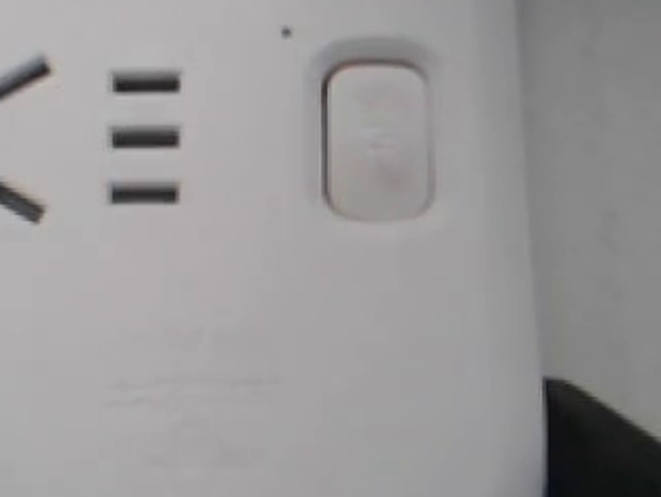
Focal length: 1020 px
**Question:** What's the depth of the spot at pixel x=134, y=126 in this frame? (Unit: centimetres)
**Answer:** The camera is 11.0 centimetres from the spot at pixel x=134, y=126.

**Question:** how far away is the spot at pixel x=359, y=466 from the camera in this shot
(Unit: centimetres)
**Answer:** 10.4 centimetres.

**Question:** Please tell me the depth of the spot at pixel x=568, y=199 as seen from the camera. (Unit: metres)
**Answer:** I'd estimate 0.141 metres.

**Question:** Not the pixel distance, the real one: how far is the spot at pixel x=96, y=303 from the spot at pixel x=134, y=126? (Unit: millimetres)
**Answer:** About 20 millimetres, straight-line.

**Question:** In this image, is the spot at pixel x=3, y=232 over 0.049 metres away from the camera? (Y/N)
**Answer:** Y

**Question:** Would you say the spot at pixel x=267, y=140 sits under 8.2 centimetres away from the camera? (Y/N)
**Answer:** N

